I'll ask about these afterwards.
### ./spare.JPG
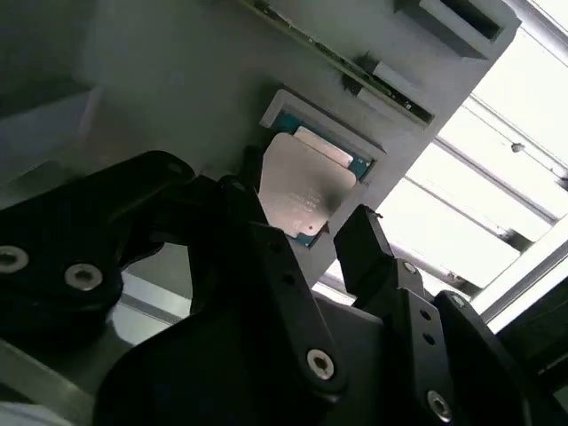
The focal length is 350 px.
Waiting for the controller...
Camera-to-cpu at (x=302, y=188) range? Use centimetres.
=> 16.0
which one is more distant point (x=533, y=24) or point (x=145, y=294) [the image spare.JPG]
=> point (x=145, y=294)
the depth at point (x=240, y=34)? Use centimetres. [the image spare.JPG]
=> 14.4
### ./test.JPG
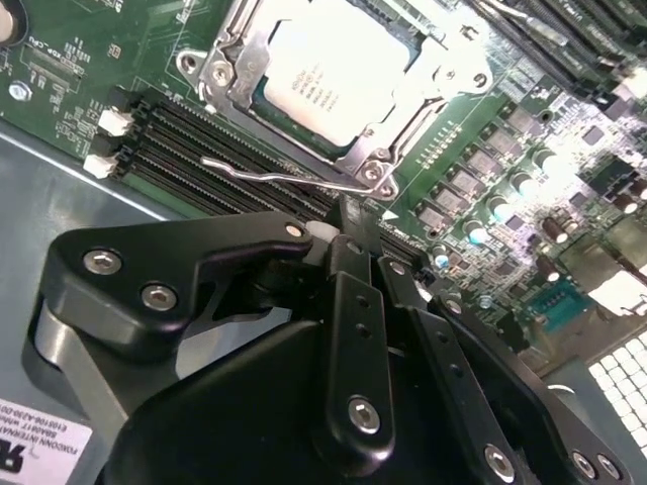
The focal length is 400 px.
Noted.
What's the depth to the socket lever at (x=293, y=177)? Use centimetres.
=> 17.5
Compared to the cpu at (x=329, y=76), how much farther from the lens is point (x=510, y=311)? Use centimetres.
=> 7.1
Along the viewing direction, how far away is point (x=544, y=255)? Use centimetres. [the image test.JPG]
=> 19.6
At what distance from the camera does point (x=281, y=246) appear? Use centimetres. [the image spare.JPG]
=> 8.9
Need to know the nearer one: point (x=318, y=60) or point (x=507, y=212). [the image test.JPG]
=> point (x=318, y=60)
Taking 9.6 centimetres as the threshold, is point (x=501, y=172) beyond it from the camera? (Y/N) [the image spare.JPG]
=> Y.
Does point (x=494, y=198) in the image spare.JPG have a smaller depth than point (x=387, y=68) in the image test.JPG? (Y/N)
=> N.
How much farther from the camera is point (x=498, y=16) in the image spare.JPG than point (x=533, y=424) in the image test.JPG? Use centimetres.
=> 3.5
